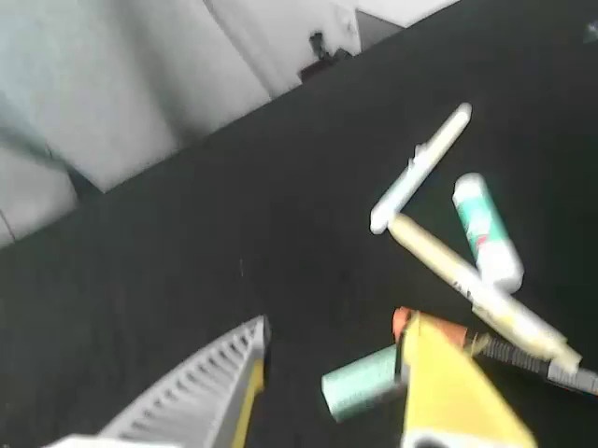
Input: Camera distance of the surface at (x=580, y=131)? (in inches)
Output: 12.3
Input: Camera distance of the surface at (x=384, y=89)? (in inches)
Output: 16.5
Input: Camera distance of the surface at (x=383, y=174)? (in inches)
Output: 13.8
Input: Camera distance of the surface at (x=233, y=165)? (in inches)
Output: 16.7
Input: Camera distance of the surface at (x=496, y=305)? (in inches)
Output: 9.9
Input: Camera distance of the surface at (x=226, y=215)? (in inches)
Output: 15.1
